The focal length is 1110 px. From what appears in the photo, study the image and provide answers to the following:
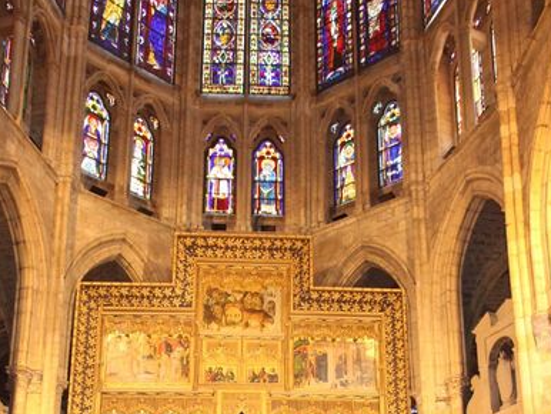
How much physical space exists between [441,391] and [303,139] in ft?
25.8

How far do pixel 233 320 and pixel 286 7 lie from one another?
34.5ft

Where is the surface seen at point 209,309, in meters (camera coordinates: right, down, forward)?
(-1.32, 2.03, 22.28)

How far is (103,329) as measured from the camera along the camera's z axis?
21.9 m

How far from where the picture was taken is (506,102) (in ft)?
64.0

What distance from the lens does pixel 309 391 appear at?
21.7 m

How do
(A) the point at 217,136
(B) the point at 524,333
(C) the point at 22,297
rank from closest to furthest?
(B) the point at 524,333, (C) the point at 22,297, (A) the point at 217,136

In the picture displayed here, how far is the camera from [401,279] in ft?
80.0

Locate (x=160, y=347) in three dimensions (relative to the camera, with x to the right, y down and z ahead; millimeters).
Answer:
(-2257, 2760, 21964)

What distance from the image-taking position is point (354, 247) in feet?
83.3

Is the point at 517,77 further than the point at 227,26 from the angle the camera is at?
No

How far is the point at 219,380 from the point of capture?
21.7m

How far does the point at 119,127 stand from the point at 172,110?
69.3 inches

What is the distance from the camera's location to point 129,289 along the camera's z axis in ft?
72.6

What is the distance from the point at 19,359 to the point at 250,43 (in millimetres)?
11200

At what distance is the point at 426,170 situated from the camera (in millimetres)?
24219

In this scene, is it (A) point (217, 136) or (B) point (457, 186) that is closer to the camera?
(B) point (457, 186)

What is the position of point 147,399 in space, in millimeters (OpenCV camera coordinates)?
(-2449, 3678, 21457)

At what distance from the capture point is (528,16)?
64.0ft

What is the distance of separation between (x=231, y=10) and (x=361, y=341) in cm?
1105

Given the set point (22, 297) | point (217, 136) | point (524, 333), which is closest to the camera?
point (524, 333)

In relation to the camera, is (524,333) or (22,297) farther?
(22,297)

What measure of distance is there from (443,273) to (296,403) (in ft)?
13.8
